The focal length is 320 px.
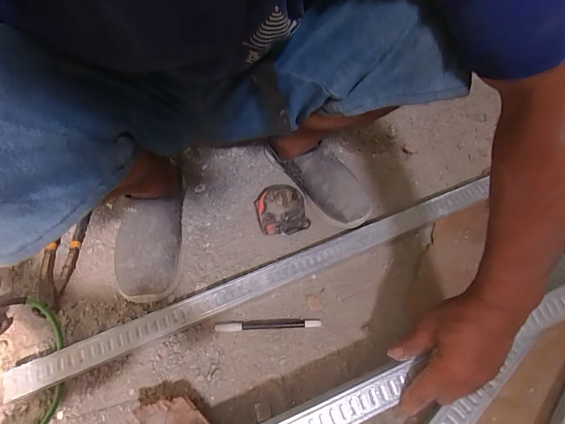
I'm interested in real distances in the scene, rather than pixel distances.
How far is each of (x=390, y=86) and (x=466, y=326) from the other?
24.4cm

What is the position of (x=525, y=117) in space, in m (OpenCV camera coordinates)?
(0.206, -0.080, 0.275)

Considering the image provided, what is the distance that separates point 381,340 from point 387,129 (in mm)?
452

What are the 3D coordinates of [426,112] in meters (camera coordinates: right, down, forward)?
(0.329, -0.225, 0.738)

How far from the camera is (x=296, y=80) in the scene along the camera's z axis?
33.3 centimetres

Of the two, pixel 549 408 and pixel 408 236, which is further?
pixel 408 236

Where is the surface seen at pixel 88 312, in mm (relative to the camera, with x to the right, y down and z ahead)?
(-276, 142, 459)

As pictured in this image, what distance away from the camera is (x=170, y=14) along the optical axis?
229 mm

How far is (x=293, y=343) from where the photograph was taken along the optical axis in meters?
0.44

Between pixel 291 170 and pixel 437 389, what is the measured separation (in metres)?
0.38

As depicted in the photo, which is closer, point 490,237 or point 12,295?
point 490,237

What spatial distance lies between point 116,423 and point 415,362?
359 millimetres

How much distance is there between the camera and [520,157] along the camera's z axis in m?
0.28

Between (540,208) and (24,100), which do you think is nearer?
(24,100)

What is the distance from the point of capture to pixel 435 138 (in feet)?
2.28

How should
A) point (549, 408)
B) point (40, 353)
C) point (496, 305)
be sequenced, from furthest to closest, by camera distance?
point (40, 353)
point (549, 408)
point (496, 305)

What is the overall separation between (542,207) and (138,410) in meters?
0.46

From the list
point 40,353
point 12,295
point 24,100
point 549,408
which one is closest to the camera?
point 24,100

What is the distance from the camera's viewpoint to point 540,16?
0.20m

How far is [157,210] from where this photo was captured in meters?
0.48

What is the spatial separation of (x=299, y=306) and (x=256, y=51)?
339mm

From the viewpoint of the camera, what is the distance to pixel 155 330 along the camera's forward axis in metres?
0.43

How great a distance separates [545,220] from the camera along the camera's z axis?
28.2cm
